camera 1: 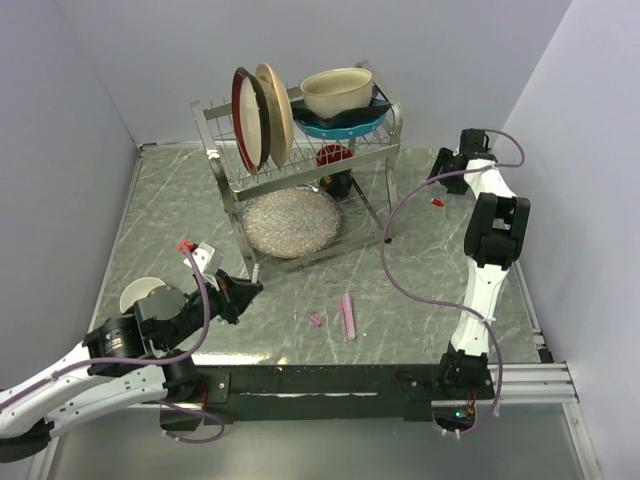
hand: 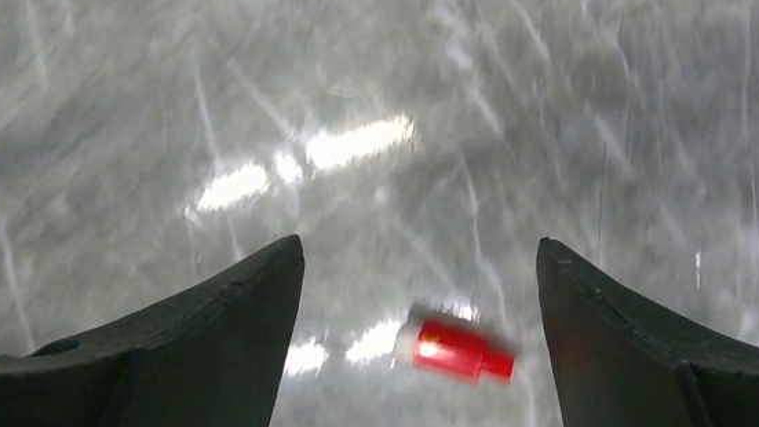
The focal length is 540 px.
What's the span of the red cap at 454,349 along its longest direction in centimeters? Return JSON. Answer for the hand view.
{"value_cm": 4.2}

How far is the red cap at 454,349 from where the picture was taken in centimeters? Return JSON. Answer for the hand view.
{"value_cm": 18.5}

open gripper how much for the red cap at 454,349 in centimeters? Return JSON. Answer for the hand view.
{"value_cm": 1.7}

